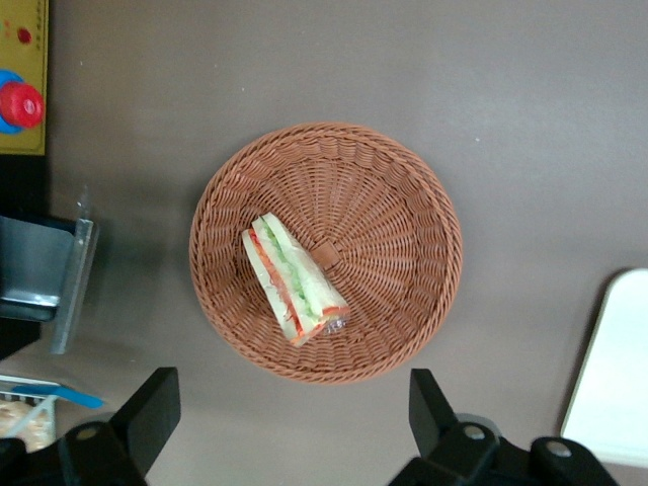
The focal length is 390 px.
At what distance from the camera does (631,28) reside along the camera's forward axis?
0.405 metres

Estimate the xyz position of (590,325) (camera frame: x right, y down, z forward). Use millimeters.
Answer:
(329, 96, 486)

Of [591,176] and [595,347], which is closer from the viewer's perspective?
[591,176]

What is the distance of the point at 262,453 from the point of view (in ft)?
1.811

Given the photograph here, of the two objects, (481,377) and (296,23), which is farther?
(481,377)

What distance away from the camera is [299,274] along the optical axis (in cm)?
39.1

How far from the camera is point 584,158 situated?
438 mm

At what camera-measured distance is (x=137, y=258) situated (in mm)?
487

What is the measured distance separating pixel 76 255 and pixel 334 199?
0.275 m

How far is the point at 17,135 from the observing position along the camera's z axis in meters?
0.396

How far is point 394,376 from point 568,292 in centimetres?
23.9

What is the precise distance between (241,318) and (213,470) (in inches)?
10.38

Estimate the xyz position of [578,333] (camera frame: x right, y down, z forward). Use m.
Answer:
(0.316, 0.107, 0.490)

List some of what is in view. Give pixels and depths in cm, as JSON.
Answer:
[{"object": "brown tabletop", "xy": [304, 61], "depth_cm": 42.5}, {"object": "basket", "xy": [405, 203], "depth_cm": 44.8}]

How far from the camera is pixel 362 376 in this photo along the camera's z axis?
0.455 meters

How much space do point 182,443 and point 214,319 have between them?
0.238 metres

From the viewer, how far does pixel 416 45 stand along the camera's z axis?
0.416m

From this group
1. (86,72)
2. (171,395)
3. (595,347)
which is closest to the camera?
(171,395)
